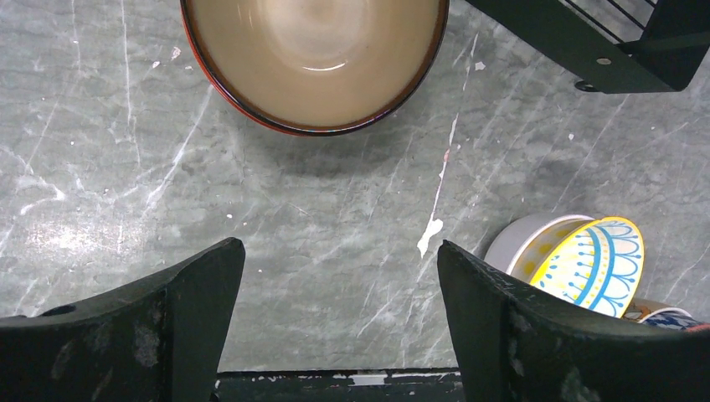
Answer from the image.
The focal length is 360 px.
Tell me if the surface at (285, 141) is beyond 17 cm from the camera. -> Yes.
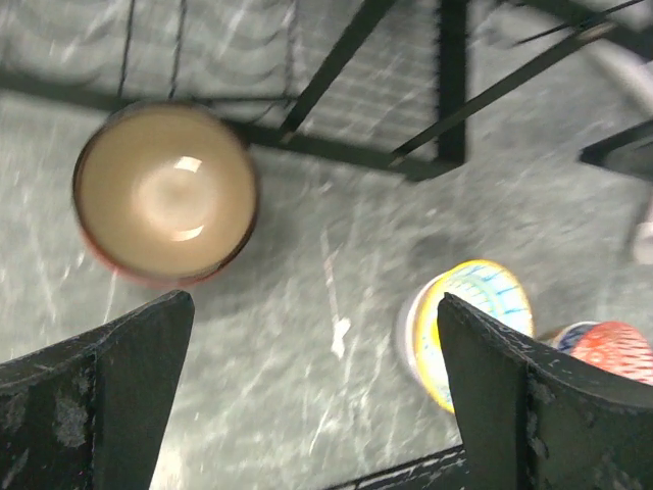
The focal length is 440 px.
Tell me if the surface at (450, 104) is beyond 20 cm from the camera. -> Yes.
